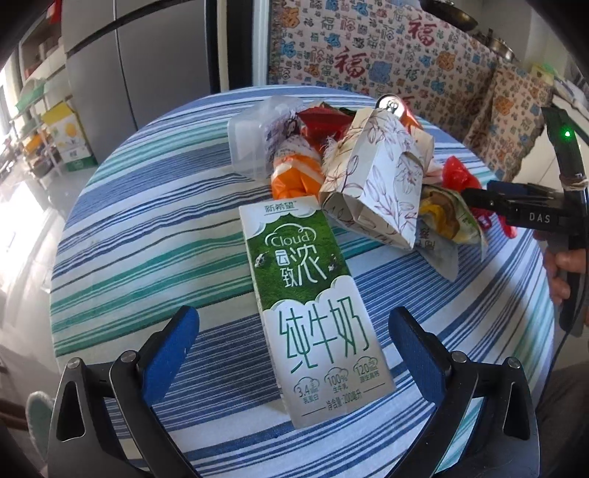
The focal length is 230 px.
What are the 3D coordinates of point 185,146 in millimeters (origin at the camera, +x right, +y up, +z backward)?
(-145, 138, -267)

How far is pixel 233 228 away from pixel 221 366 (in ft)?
0.362

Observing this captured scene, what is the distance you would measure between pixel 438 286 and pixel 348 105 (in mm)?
407

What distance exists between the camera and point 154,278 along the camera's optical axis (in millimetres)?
153

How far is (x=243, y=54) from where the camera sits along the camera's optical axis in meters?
0.603

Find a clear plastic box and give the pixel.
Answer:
(254, 143)

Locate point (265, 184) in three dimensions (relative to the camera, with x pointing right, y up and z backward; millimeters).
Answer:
(-25, 62, -221)

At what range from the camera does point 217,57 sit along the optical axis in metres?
0.618

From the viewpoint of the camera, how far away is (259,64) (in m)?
0.644

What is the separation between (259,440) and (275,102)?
28.2 centimetres

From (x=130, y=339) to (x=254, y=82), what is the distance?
2.984 feet

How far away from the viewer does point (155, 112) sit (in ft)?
2.702

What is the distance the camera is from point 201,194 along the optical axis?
20.9 centimetres

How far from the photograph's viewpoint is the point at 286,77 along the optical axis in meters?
0.712

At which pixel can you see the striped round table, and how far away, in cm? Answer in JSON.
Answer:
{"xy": [155, 235], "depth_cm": 17.7}

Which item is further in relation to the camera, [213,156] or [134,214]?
[213,156]

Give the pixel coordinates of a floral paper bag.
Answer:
(379, 184)

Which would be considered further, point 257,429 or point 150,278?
point 150,278

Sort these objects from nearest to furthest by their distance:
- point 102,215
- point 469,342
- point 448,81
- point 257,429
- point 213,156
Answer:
point 257,429 < point 469,342 < point 102,215 < point 213,156 < point 448,81

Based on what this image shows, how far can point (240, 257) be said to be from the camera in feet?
0.559
